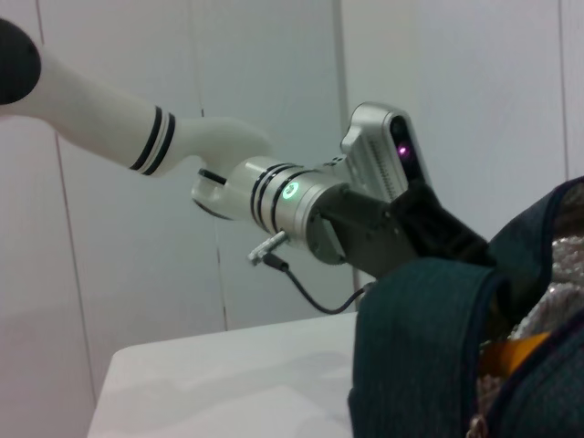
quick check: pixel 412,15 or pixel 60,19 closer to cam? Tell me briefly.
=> Checking pixel 412,15 against pixel 60,19, the one with less depth is pixel 412,15.
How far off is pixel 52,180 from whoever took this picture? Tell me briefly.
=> Pixel 52,180 sits 142 cm from the camera.
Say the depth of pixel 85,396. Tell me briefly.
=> From the lens, pixel 85,396 is about 148 cm away.
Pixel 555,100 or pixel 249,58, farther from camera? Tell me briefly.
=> Between pixel 555,100 and pixel 249,58, the more distant from the lens is pixel 249,58.
